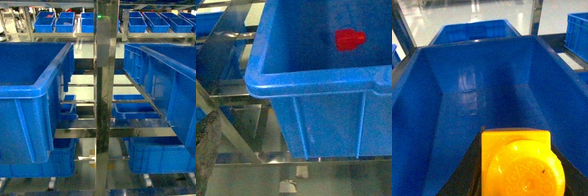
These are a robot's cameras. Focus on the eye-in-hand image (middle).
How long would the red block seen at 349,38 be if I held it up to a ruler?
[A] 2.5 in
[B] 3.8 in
A
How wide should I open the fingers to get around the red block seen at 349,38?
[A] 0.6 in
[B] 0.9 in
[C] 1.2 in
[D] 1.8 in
D
